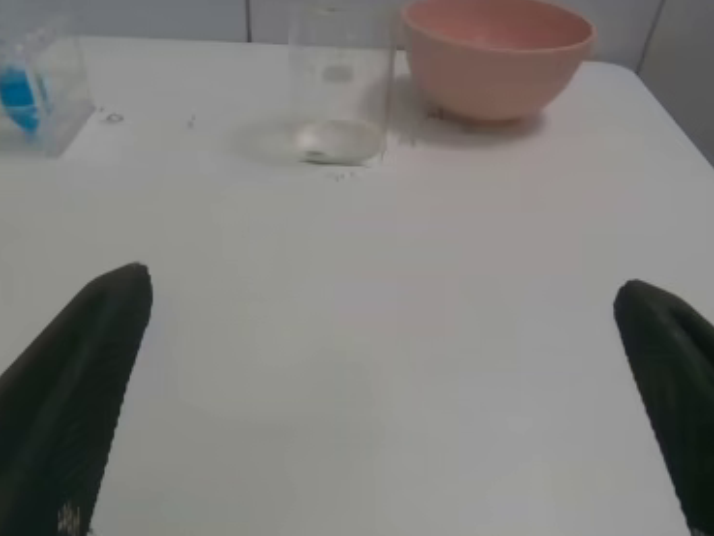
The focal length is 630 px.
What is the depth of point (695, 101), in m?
0.656
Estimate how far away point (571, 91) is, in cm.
57.4
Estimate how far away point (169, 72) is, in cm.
57.4
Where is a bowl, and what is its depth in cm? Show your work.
Pixel: (509, 74)
Edge pixels: (409, 57), (587, 57)
Apparent size = 587 - 409 = 178 px
Actual size ~ 12.8 cm
Depth = focal length * actual size / apparent size = 630 * 12.8 / 178 = 45.3 cm
